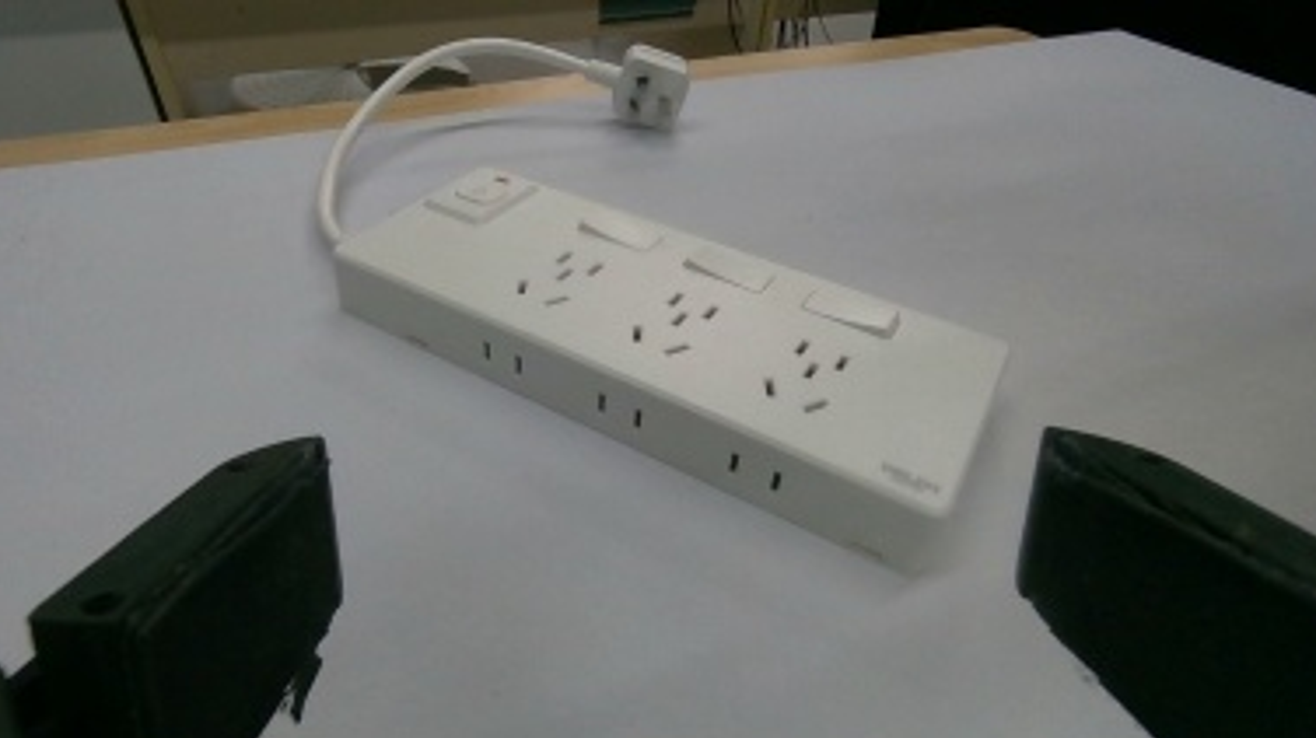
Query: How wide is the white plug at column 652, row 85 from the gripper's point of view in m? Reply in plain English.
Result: The white plug at column 652, row 85 has a width of 0.034 metres.
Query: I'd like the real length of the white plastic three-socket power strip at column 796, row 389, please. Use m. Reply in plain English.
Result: The span of the white plastic three-socket power strip at column 796, row 389 along its longest direction is 0.210 metres.
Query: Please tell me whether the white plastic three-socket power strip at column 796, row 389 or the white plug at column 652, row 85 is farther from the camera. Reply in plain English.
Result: Of the white plastic three-socket power strip at column 796, row 389 and the white plug at column 652, row 85, the camera is farther from the white plug.
